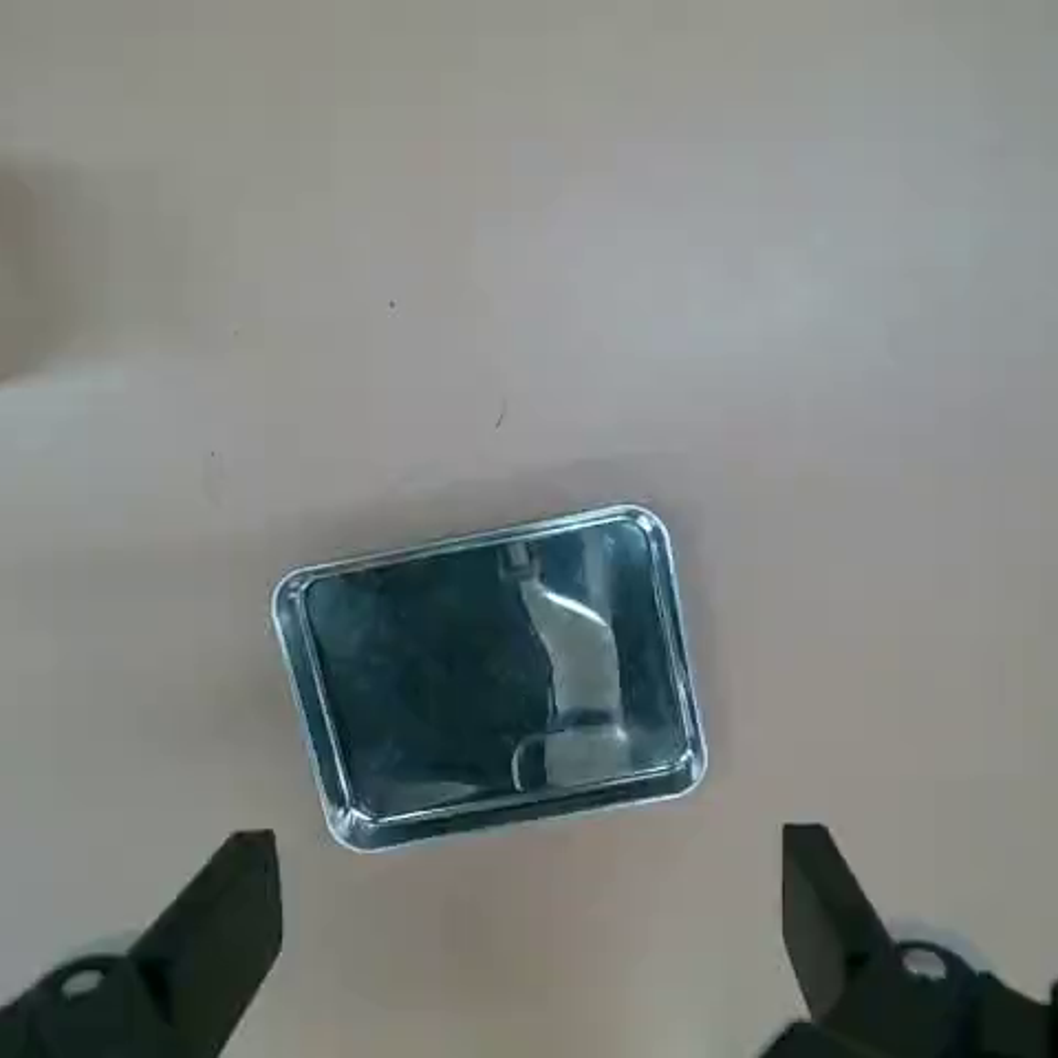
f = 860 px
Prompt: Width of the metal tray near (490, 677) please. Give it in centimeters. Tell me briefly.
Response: About 26.4 cm across.

